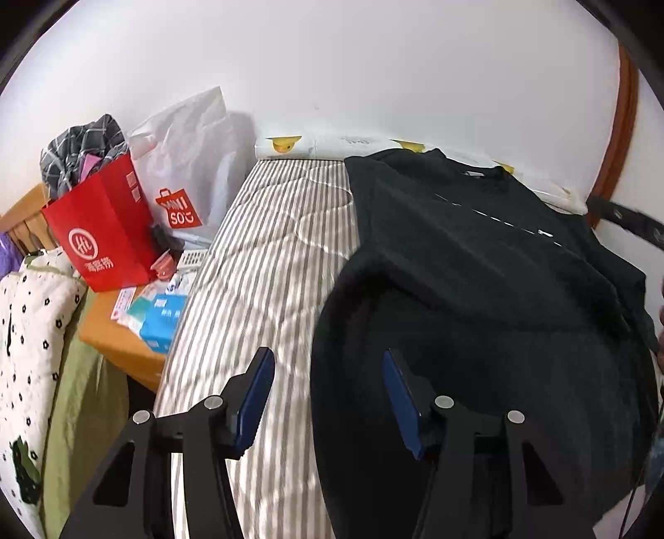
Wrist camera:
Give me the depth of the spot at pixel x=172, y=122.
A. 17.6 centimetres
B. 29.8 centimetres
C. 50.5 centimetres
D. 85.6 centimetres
B
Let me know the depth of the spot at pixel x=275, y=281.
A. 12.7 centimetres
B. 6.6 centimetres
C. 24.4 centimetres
C
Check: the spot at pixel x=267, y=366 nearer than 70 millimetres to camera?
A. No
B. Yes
A
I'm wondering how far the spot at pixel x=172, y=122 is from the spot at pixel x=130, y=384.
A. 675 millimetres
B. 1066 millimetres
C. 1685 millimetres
A
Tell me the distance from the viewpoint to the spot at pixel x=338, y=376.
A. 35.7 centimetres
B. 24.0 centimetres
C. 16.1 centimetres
C
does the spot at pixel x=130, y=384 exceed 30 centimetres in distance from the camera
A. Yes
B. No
A
